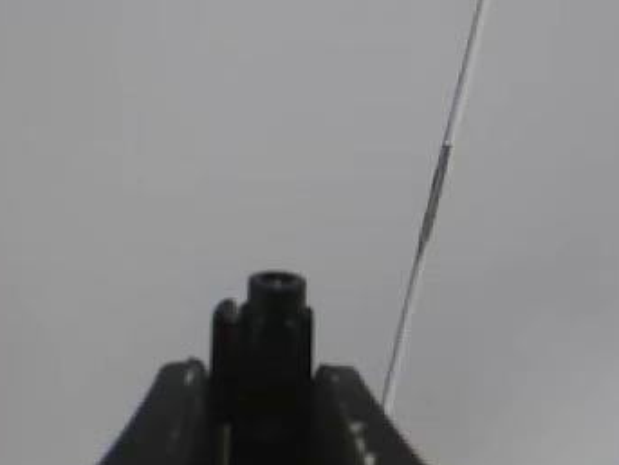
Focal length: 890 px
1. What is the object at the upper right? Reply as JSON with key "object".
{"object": "thin pale line, like a cord or rod, with a darker section"}
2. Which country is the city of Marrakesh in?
Morocco
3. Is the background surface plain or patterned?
The background surface is plain grey with no clear pattern.
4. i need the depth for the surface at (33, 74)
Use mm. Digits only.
258
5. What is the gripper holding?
Nothing that can be seen
